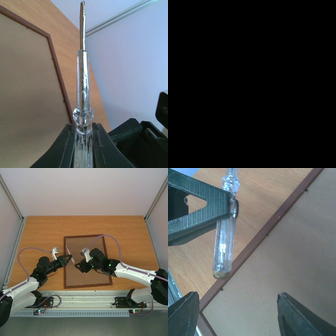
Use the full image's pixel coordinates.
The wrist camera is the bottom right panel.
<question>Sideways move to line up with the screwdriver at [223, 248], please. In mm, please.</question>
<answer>11 left</answer>
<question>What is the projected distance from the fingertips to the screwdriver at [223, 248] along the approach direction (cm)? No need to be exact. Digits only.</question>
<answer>2</answer>
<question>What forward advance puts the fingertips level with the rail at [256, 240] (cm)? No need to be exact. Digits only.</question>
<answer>19</answer>
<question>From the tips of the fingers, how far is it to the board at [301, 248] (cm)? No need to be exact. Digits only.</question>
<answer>18</answer>
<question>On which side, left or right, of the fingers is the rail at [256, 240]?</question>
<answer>right</answer>
